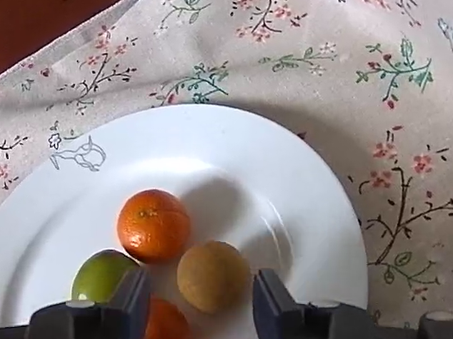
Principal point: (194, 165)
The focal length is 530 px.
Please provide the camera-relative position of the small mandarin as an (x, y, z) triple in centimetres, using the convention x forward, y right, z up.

22.3, -1.7, -3.0

